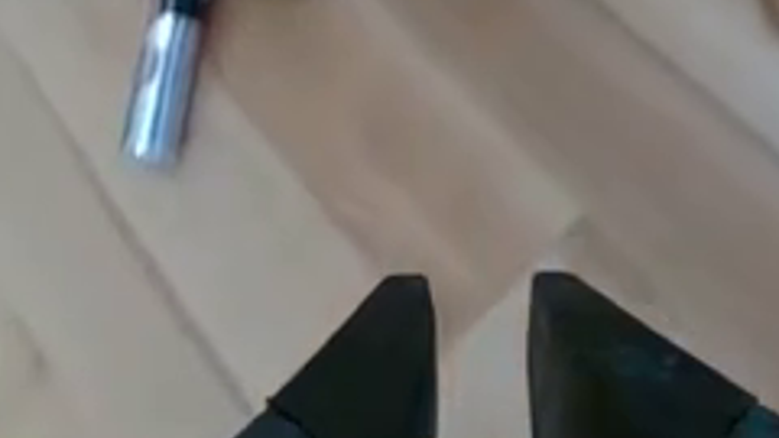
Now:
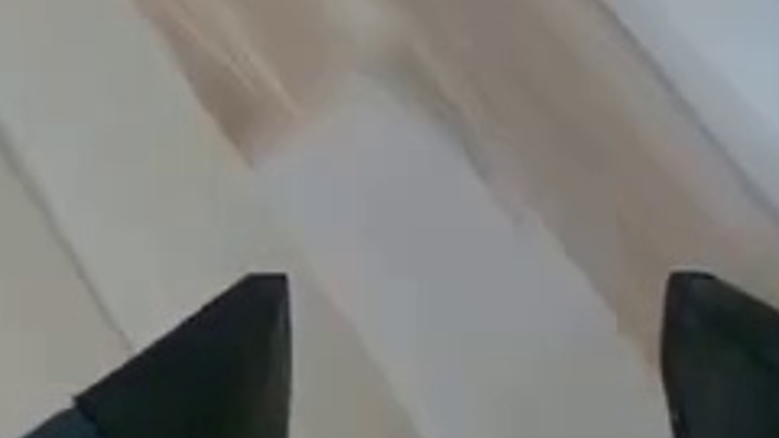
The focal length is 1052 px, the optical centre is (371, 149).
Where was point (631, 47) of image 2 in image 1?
out of view
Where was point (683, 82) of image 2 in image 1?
out of view
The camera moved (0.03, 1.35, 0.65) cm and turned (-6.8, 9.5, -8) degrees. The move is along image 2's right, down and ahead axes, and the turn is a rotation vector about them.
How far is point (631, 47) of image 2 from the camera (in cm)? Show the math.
Match in image 1: out of view, so can't triangulate
Depth by eye ≈ 20.4 cm
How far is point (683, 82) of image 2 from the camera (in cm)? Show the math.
Match in image 1: out of view, so can't triangulate
Depth by eye ≈ 20.0 cm
